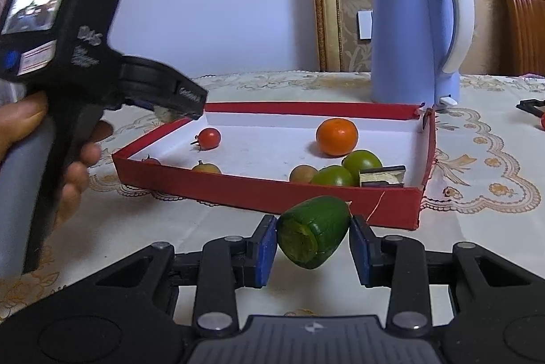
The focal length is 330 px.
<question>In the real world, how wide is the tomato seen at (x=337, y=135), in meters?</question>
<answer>0.043 m</answer>
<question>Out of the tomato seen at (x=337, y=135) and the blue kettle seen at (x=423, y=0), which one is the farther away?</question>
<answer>the blue kettle</answer>
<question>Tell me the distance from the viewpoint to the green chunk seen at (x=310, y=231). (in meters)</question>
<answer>0.124 m</answer>
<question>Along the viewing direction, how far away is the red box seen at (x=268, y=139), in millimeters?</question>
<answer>402 mm</answer>
